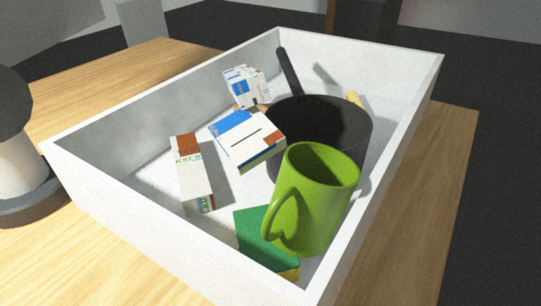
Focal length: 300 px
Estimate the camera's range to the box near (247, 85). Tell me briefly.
About 40.6 centimeters.
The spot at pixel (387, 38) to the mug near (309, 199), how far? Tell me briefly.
That's roughly 205.2 centimeters.
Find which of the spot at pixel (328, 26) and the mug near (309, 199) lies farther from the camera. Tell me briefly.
The spot at pixel (328, 26), it's more distant.
